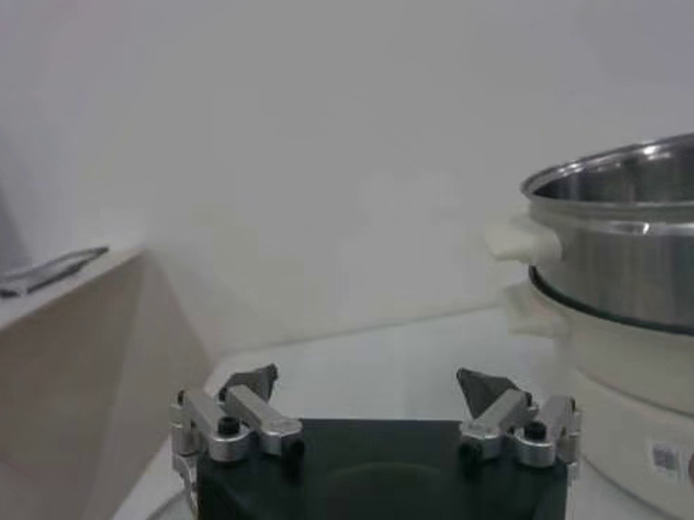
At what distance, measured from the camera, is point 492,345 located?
58.6cm

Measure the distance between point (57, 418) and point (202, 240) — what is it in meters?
0.441

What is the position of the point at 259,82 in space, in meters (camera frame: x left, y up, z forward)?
(0.121, 0.244, 0.641)

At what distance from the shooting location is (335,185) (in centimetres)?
66.7

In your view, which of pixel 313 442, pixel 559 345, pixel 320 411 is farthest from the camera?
pixel 320 411

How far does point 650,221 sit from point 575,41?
456 millimetres

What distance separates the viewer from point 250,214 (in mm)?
689

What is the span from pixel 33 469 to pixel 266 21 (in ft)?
2.894

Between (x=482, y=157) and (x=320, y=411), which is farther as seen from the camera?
(x=482, y=157)

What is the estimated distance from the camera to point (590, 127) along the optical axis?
613 mm

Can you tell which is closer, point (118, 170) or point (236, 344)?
point (118, 170)

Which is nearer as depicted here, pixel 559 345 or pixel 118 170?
pixel 559 345

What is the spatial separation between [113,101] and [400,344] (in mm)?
534

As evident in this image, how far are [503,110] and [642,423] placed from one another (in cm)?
44.9

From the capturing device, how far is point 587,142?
61.9cm

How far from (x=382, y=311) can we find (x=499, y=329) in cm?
17.6

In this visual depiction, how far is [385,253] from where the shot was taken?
2.247 feet

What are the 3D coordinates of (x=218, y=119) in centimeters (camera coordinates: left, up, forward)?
(18.2, 19.8, 65.8)

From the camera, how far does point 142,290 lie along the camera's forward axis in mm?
737

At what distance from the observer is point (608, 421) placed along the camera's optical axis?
0.315 metres

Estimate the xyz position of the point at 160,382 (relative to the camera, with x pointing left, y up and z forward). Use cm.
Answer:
(31.4, -20.5, 78.0)

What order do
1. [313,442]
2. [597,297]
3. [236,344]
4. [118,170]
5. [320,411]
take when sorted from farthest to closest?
[236,344]
[118,170]
[320,411]
[597,297]
[313,442]

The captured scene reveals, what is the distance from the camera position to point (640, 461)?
0.978 feet
